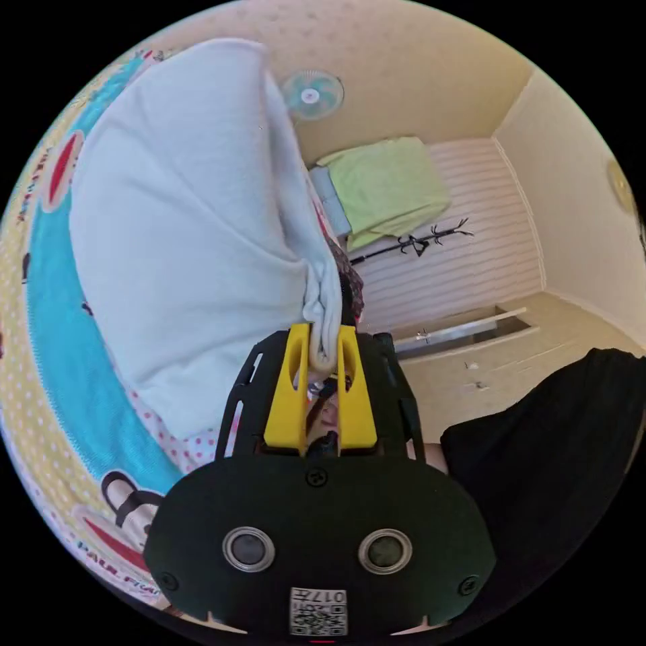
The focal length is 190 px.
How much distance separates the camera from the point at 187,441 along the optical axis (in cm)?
18.3
